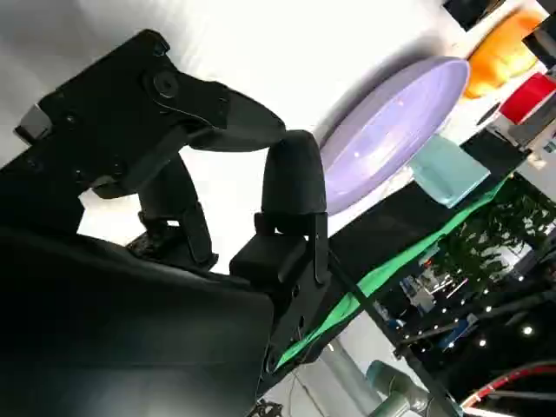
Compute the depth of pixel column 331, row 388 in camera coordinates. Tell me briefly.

1786 millimetres.

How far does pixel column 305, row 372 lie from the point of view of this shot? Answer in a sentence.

I'd estimate 1828 millimetres.

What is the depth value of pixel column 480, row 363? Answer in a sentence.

Its depth is about 4975 millimetres.

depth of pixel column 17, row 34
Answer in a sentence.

That's 104 millimetres.

